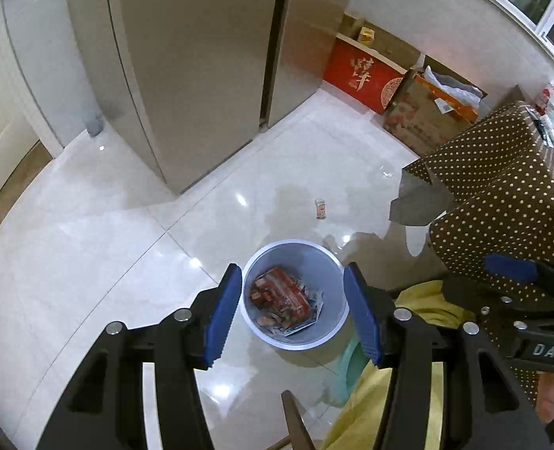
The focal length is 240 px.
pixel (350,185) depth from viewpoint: 0.95 metres.
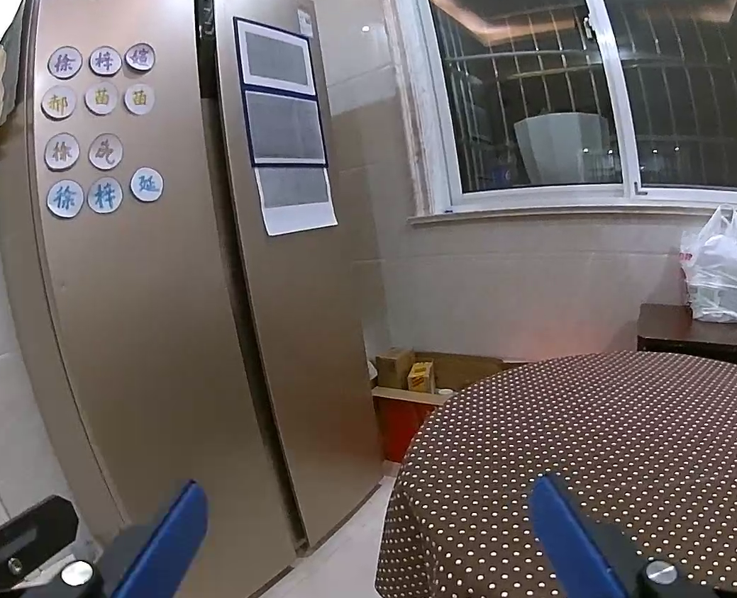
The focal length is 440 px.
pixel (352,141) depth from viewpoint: 1.73 metres.
